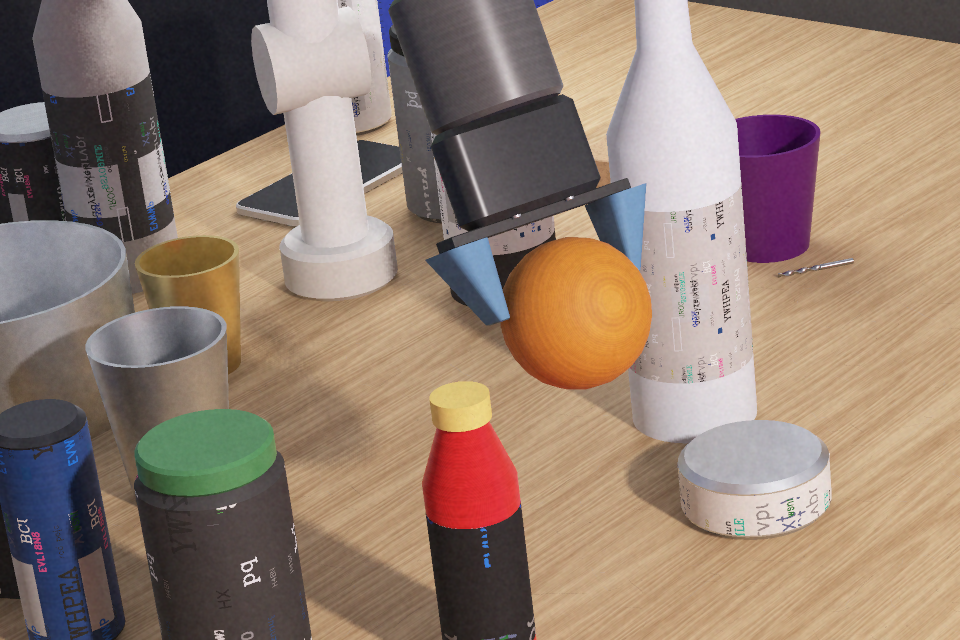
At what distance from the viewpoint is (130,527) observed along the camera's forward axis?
1533mm

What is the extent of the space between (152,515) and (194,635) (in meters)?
0.068

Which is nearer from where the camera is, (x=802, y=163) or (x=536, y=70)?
(x=536, y=70)

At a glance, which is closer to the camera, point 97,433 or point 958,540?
point 958,540

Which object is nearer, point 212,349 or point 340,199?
point 212,349

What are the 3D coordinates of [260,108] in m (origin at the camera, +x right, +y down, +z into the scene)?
(-0.215, -0.208, 2.553)

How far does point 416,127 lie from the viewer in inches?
73.89

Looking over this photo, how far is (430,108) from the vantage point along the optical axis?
1317 millimetres

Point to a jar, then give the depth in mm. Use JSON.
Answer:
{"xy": [220, 529], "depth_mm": 1295}

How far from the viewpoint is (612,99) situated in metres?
2.111

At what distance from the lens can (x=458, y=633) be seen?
1.326m

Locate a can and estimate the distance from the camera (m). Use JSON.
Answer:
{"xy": [754, 479], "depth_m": 1.431}

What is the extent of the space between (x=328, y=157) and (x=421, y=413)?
23.1cm

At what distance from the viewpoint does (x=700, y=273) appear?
1.508m

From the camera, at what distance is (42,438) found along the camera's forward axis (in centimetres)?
135.0

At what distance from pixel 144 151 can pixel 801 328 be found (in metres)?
0.481

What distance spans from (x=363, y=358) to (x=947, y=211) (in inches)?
17.09

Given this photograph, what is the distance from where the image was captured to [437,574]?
1322 millimetres

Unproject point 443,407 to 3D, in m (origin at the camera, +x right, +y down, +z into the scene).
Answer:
(-0.018, 0.043, 1.281)
